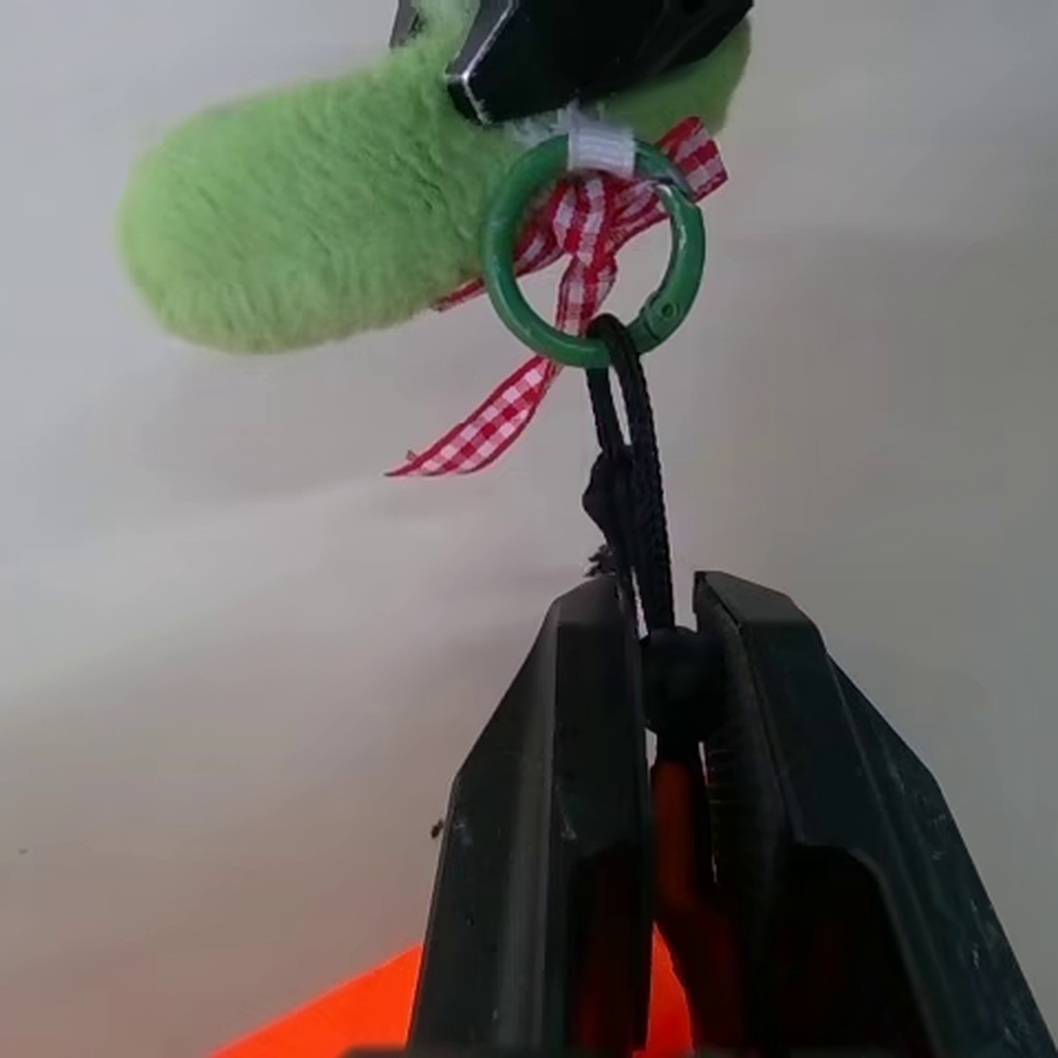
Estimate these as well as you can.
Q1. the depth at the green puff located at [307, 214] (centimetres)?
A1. 10.3cm.

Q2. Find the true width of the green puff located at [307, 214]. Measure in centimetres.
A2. 3.0cm.

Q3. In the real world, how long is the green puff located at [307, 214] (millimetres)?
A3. 48mm.

